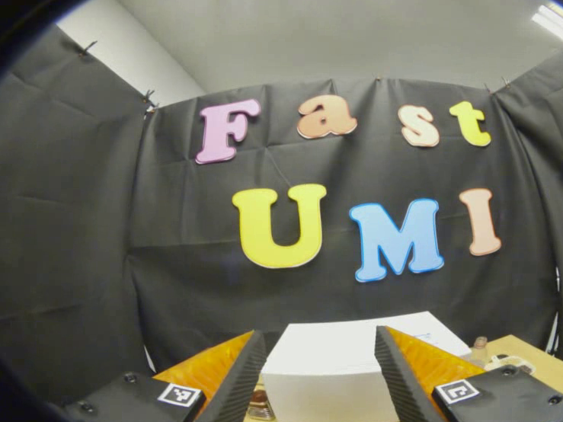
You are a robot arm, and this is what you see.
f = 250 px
What depth would a depth sensor at the camera report for the white microwave oven at <336, 382> (millimetres)? No need to be exact.
Answer: About 352 mm.
Distance from the point at <473, 327> to the white microwave oven at <336, 382> (millimetres)? No need to be exact.
Answer: About 734 mm.
how much farther is the point at <491, 174> compared to the point at <329, 324>
Give it in millimetres. No need to be exact.
Answer: About 175 mm.
Of the point at <505, 129> and the point at <473, 327>, which has the smaller depth?
Answer: The point at <473, 327>.
what's the real distance the point at <330, 41> to the point at <491, 174>
Give it in millimetres. No need to be exact.
Answer: About 2050 mm.
For the log: distance between the point at <505, 129> and the point at <246, 45> (millimetres)? No need to be exact.
Answer: About 2430 mm.
Find the depth of the point at <305, 43>. Give it in millimetres. No need to be exact.
Answer: About 1885 mm.
Compute the depth of the point at <330, 41> in camera coordinates. Give it in millimetres. No need to be exact.
Answer: About 1814 mm.
